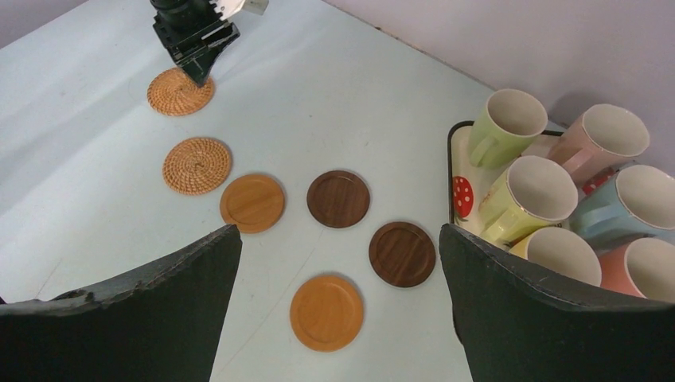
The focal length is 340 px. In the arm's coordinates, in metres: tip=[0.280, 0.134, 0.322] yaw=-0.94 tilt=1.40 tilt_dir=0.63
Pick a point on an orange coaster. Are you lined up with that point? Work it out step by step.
Orange coaster: pixel (326, 305)
Where the gripper would land if it went straight down: (329, 328)
Gap right in the image ≈ -0.004 m
Gap up in the image ≈ 0.027 m
Image right, in the arm's axes = (cos(yaw), sin(yaw)) = (cos(-0.94), sin(-0.94)) = (0.590, -0.808)
Image up, in the arm's axes = (-sin(yaw), cos(yaw)) = (0.808, 0.590)
Move = gap right × image right + gap up × image up = -0.004 × (0.590, -0.808) + 0.027 × (0.808, 0.590) = (0.019, 0.019) m
New position = tip + move = (0.280, 0.134) + (0.019, 0.019) = (0.299, 0.153) m
Length of the move = √(0.019² + 0.019²) = 0.027 m
Lined up (within 0.02 m)? 0.027 ≥ 0.02, so no
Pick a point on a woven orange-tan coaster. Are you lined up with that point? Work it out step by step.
Woven orange-tan coaster: pixel (197, 163)
Where the gripper would land if it went straight down: (329, 328)
Gap right in the image ≈ -0.201 m
Gap up in the image ≈ 0.227 m
Image right, in the arm's axes = (cos(yaw), sin(yaw)) = (cos(-0.94), sin(-0.94)) = (0.590, -0.808)
Image up, in the arm's axes = (-sin(yaw), cos(yaw)) = (0.808, 0.590)
Move = gap right × image right + gap up × image up = -0.201 × (0.590, -0.808) + 0.227 × (0.808, 0.590) = (0.065, 0.296) m
New position = tip + move = (0.280, 0.134) + (0.065, 0.296) = (0.345, 0.430) m
Length of the move = √(0.065² + 0.296²) = 0.303 m
Lined up (within 0.02 m)? 0.303 ≥ 0.02, so no
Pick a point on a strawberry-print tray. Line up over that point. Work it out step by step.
Strawberry-print tray: pixel (472, 179)
Where the gripper would land if it went straight down: (329, 328)
Gap right in the image ≈ 0.212 m
Gap up in the image ≈ 0.213 m
Image right, in the arm's axes = (cos(yaw), sin(yaw)) = (cos(-0.94), sin(-0.94)) = (0.590, -0.808)
Image up, in the arm's axes = (-sin(yaw), cos(yaw)) = (0.808, 0.590)
Move = gap right × image right + gap up × image up = 0.212 × (0.590, -0.808) + 0.213 × (0.808, 0.590) = (0.297, -0.046) m
New position = tip + move = (0.280, 0.134) + (0.297, -0.046) = (0.577, 0.088) m
Length of the move = √(0.297² + (-0.046)²) = 0.301 m
Lined up before moving (within 0.02 m)? 0.301 ≥ 0.02, so no
